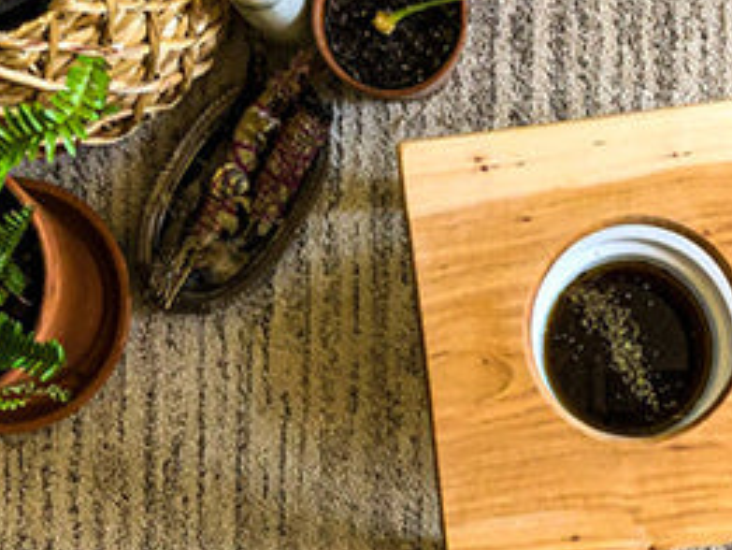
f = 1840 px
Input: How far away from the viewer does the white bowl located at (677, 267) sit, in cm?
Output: About 133 cm
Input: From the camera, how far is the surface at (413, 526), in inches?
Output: About 59 in
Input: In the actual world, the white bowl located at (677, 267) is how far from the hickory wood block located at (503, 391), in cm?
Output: About 16 cm
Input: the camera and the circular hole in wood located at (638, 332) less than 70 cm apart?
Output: No
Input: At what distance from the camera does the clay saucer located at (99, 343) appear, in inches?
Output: About 57 in
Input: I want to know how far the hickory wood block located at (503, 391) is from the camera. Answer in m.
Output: About 1.27 m
